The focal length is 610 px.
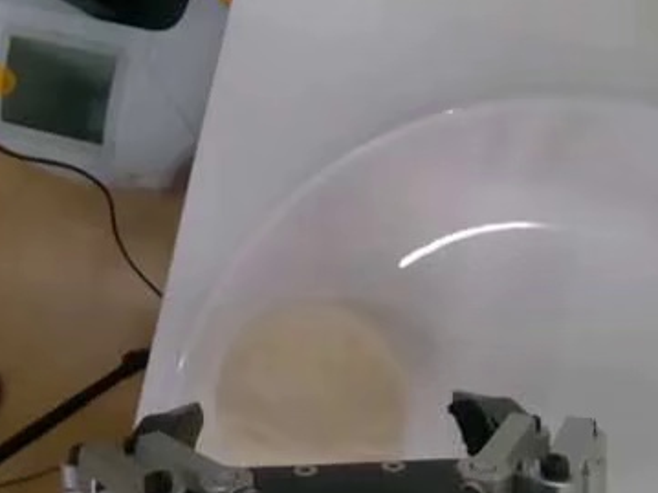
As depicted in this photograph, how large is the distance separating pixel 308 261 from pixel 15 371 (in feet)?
3.286

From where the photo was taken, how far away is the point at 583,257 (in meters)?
0.264

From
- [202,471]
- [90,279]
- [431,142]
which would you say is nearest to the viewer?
[202,471]

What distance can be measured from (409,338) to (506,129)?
97 mm

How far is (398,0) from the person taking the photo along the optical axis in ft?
0.926

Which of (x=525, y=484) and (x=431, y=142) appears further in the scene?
(x=431, y=142)

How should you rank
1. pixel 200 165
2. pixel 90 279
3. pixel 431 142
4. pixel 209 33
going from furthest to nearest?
1. pixel 90 279
2. pixel 209 33
3. pixel 200 165
4. pixel 431 142

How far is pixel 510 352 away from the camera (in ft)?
0.872

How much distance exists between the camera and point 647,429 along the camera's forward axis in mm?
261

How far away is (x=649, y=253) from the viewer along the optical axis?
0.856 feet

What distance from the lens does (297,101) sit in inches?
11.15

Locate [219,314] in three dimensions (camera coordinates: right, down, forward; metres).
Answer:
(-0.048, 0.030, 0.262)

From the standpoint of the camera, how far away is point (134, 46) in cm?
78.2

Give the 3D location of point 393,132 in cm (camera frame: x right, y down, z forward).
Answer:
(2.6, -4.7, 25.7)

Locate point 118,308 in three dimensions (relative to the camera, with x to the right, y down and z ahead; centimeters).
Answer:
(-37.5, 11.1, 104.9)

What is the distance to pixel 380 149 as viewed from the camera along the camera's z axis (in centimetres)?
25.8

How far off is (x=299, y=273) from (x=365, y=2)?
129 millimetres

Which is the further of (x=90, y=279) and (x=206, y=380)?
(x=90, y=279)

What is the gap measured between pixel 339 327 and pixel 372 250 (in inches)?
1.45

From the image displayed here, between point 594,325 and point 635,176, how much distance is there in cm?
6.4

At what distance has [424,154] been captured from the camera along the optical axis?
0.850 feet

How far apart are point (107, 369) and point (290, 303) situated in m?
0.891

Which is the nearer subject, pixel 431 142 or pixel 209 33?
pixel 431 142
